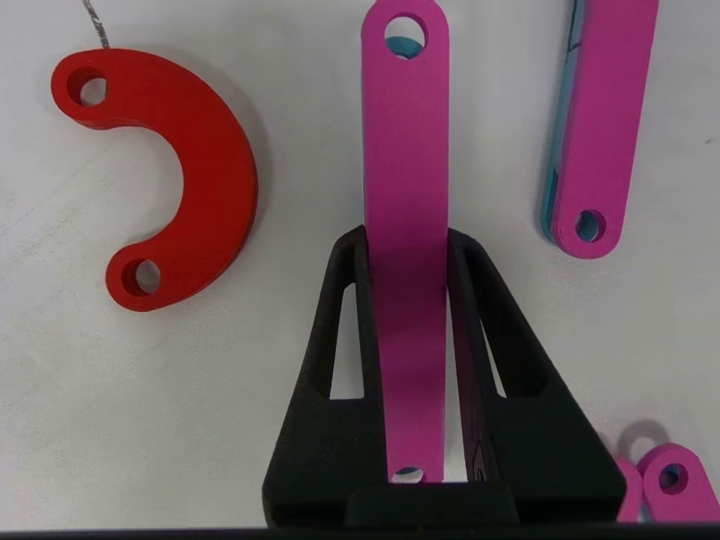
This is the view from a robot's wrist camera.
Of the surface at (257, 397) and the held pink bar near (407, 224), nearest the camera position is the held pink bar near (407, 224).
